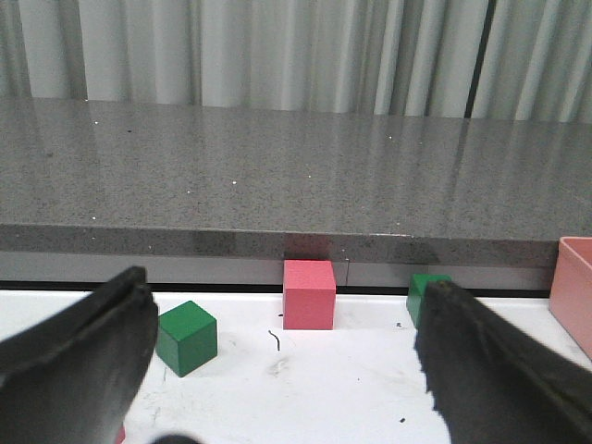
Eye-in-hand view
At what distance from the camera does the pink cube at (309, 279) appear, in cm? 53.5
Tell me the width of the pink cube at (309, 279) in the real world. (in cm) 6.0
